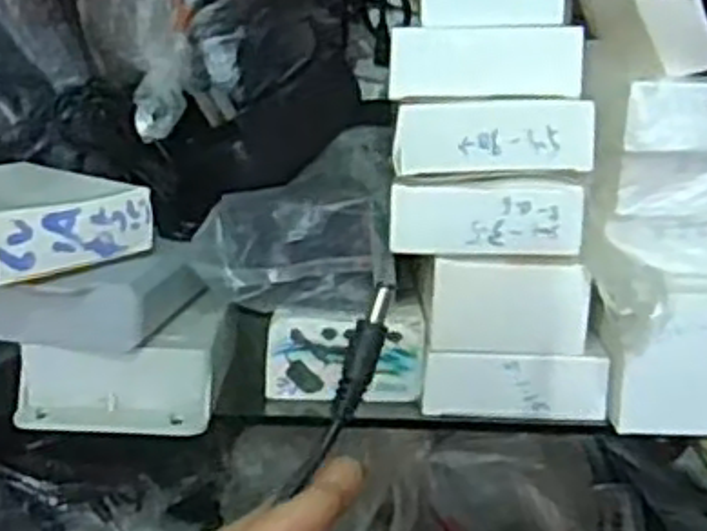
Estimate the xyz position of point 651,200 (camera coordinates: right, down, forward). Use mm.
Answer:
(123, -27, 432)

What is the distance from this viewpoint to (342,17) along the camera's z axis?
54.0 cm

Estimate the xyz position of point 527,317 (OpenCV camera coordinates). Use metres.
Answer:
(0.073, 0.022, 0.439)

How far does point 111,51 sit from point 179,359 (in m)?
0.190

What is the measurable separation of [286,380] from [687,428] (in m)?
0.172

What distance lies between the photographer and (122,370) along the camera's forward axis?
1.418 ft

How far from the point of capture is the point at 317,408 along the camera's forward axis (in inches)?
18.03

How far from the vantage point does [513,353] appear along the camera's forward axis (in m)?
0.445

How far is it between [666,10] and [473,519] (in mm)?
337

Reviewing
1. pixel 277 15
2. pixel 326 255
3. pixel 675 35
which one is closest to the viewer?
pixel 675 35

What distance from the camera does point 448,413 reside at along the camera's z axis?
0.454m

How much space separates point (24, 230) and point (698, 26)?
271mm

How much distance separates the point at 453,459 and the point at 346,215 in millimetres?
255

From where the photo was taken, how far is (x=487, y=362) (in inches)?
17.60

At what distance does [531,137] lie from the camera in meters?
0.419

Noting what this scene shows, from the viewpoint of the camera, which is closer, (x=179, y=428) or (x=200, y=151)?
(x=179, y=428)

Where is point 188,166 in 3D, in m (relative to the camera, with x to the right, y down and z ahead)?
(-0.080, -0.048, 0.493)

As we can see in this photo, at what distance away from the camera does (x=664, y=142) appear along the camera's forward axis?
41.4 cm

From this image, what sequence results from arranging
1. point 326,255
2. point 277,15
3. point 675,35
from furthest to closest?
1. point 277,15
2. point 326,255
3. point 675,35

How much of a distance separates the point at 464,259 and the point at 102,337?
0.155 metres

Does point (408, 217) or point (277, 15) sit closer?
point (408, 217)

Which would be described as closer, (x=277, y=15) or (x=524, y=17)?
(x=524, y=17)

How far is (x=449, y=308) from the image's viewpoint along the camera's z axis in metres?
0.439
